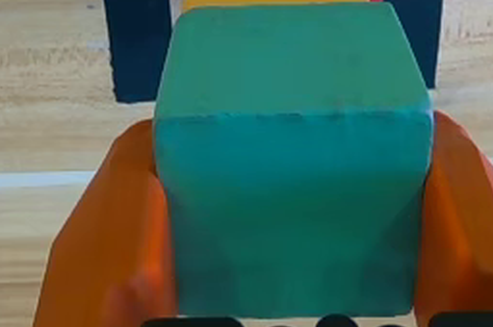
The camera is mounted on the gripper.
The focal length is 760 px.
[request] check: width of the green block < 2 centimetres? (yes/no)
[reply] no
